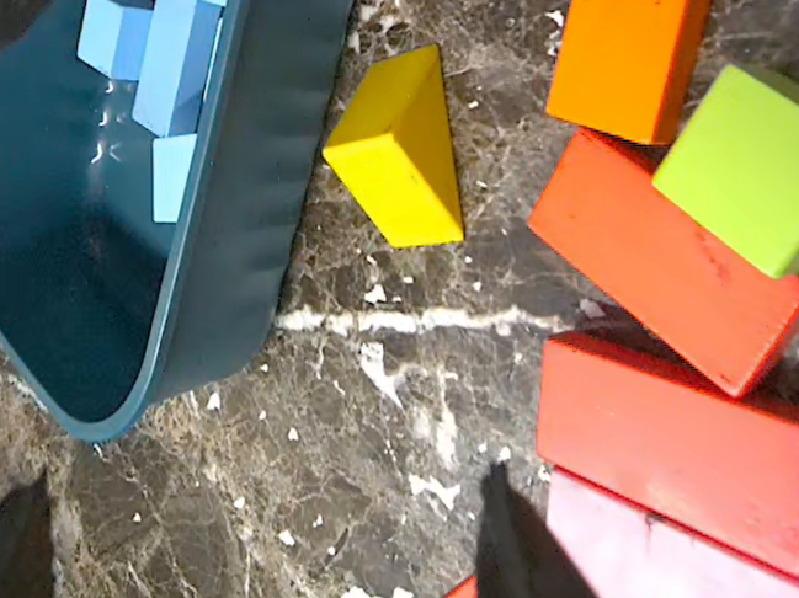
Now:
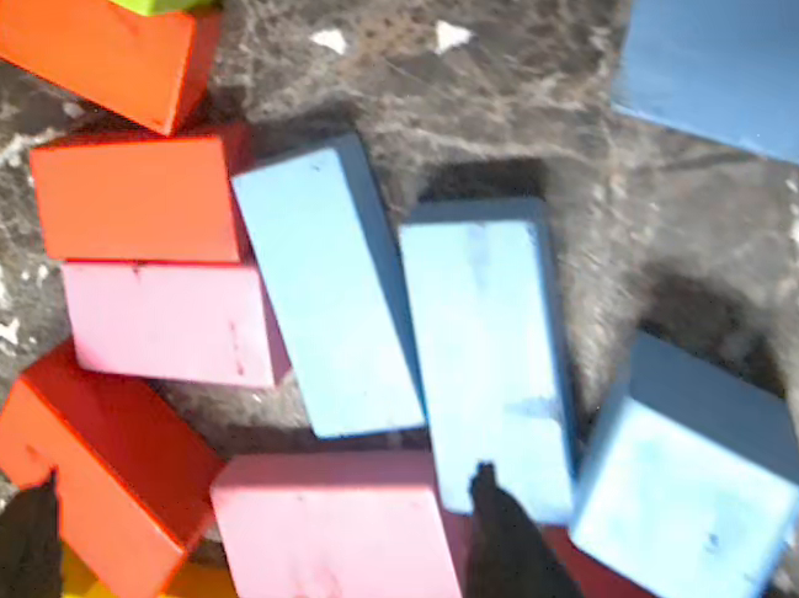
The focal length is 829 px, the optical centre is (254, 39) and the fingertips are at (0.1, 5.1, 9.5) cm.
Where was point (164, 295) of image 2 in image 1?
[680, 566]
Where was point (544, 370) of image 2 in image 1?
out of view
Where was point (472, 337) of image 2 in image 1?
out of view
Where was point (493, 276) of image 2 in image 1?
out of view
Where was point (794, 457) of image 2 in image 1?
out of view
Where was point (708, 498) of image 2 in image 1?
out of view
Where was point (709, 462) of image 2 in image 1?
out of view
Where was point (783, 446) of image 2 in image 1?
out of view
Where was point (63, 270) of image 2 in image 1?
[544, 472]
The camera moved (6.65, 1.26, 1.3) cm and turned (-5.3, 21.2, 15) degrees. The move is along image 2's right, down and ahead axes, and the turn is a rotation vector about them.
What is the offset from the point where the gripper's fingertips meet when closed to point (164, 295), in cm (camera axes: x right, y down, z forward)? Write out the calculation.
Same point in image 1: (680, 566)
Lens distortion: small
With the camera's turn undone = (680, 566) rotated by (5.3, -21.2, -15) degrees = (423, 339)
Shift in x = 423 - 164 = 259 px
Pixels from centre = 423 - 254 = 169 px
Depth = (focal length * move right - pixels from centre * move ahead) / shift = (829 * 6.65 - 169 * 1.3) / 259 = (5512.85 - 219.7) / 259 = 5293.15 / 259 = 20.4 cm
Right of the camera: about -2.2 cm
Down from the camera: about 5.9 cm
Offset = (right, down, depth) - fingertips = (-2.2, 5.9, 20.4) - (0.1, 5.1, 9.5) = (-2.3, 0.8, 10.9) cm
Between the fingers? no
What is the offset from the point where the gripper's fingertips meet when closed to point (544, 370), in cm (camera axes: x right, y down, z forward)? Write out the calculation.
Same point in image 1: out of view, so can't triangulate
Depth by eye: about 16.7 cm
Right of the camera: about 5.9 cm
Down from the camera: about 6.2 cm
Offset = (right, down, depth) - fingertips = (5.9, 6.2, 16.7) - (0.1, 5.1, 9.5) = (5.8, 1.1, 7.2) cm
Between the fingers? no
